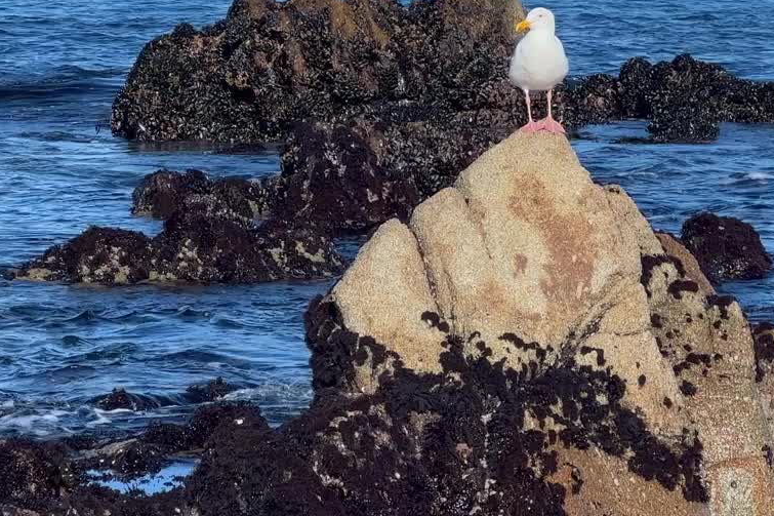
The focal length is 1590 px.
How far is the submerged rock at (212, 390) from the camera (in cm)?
1160.9
